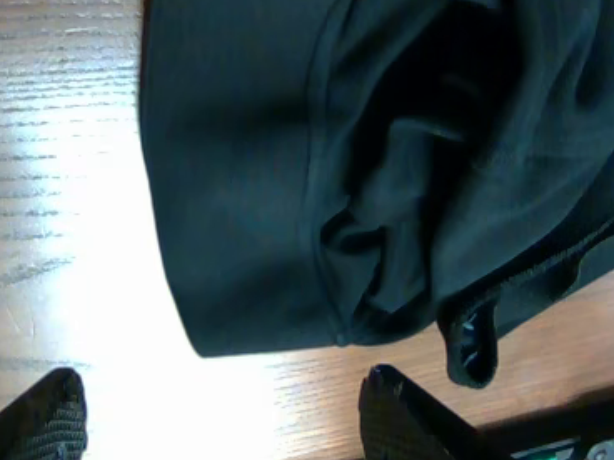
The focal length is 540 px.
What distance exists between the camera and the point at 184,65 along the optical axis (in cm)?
17.6

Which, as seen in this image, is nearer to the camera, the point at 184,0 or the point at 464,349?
the point at 184,0

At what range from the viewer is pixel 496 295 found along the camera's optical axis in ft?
0.78

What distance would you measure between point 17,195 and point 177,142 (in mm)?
61

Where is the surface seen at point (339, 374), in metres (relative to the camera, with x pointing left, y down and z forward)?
(-0.016, 0.079, 0.307)

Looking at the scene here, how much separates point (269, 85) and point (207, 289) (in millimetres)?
93

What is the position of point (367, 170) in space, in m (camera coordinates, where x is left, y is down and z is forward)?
(-0.022, -0.022, 0.207)

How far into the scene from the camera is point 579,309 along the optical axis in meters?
0.35

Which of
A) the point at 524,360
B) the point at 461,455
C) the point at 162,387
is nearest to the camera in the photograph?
the point at 461,455

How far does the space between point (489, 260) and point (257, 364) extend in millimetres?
126

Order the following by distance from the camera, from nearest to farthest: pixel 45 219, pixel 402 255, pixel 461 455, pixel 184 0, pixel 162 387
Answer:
pixel 461 455 < pixel 184 0 < pixel 45 219 < pixel 402 255 < pixel 162 387

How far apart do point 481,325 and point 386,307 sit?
0.04 m

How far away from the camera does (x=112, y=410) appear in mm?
261

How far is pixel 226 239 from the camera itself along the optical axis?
0.723 feet

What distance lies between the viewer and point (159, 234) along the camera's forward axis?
211mm

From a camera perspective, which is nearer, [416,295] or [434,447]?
[434,447]

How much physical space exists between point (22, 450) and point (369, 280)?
188 mm

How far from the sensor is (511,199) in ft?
0.64

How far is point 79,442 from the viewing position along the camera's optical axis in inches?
3.63

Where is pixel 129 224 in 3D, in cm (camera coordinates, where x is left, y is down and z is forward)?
(7.0, -0.2, 20.5)

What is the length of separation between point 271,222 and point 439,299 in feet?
0.25

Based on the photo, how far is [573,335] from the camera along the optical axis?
0.37 m
